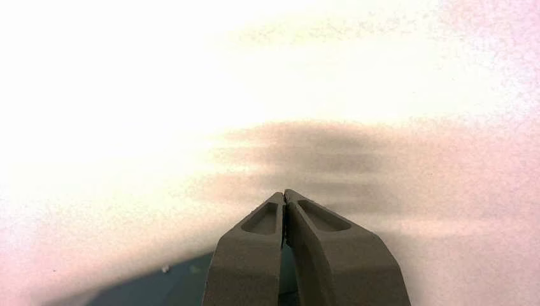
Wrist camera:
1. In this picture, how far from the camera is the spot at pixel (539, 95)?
14.6 cm
